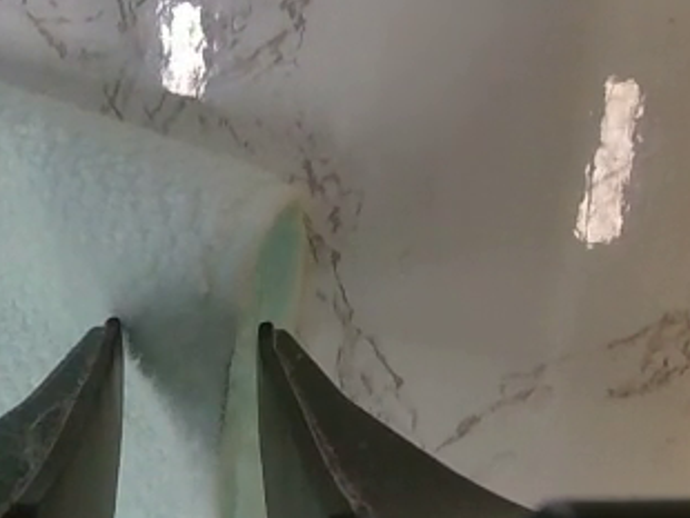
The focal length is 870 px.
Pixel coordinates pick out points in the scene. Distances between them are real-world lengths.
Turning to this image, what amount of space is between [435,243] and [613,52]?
0.04 metres

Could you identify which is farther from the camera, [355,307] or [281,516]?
[355,307]

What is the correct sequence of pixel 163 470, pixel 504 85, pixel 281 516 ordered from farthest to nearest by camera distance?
pixel 163 470 > pixel 504 85 > pixel 281 516

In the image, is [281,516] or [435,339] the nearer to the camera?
[281,516]

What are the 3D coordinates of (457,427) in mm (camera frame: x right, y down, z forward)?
(20, 31, 164)

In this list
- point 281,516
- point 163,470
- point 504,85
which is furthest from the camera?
point 163,470

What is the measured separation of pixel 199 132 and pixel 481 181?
0.05 m

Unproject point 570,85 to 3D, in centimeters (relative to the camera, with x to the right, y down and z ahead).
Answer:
(3.4, -2.7, 14.1)

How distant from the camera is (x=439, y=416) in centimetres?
16.4

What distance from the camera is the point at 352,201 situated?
15.3 cm

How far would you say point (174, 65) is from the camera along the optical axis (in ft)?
0.49

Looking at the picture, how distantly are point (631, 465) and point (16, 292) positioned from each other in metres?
0.12

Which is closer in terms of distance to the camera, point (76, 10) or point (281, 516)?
point (281, 516)

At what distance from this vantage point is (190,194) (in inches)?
5.67

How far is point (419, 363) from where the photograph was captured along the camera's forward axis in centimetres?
16.1

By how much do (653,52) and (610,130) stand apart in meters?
0.01

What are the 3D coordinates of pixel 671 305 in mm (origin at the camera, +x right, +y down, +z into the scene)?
(51, 7, 150)

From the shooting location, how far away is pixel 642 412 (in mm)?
157

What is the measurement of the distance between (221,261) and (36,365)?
5.0 centimetres

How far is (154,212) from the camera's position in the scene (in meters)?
0.14

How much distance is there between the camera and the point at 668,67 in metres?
0.14

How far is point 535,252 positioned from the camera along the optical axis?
15.1 cm

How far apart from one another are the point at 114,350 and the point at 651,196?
8.8 cm
